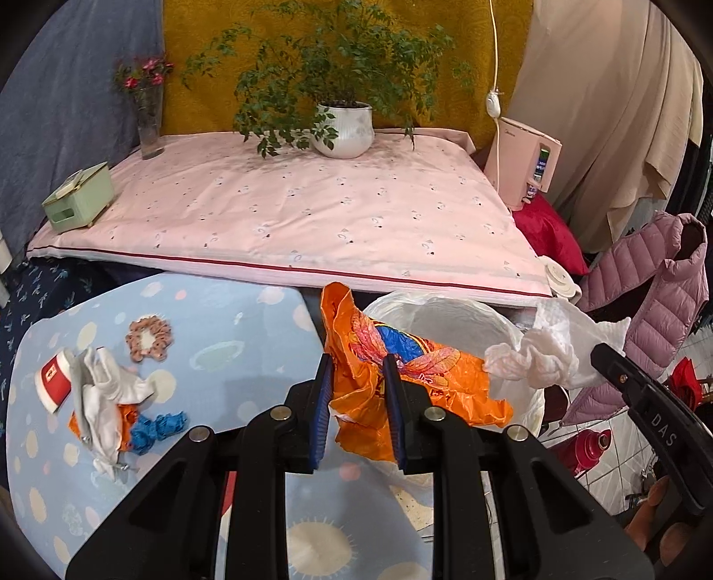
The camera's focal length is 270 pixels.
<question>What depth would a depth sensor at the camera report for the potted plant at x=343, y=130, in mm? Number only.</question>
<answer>568</answer>
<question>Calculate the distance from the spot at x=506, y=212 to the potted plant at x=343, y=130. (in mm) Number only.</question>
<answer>415</answer>
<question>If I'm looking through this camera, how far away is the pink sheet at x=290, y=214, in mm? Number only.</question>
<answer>440</answer>
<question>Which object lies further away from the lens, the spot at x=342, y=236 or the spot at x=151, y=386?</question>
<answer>spot at x=342, y=236</answer>
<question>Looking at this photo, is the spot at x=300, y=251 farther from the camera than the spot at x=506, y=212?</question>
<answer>No.</answer>
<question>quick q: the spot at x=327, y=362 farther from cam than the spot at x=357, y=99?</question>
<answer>No.</answer>
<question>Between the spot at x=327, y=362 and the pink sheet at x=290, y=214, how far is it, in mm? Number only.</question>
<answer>377</answer>
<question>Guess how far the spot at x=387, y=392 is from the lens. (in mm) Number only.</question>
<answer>95</answer>
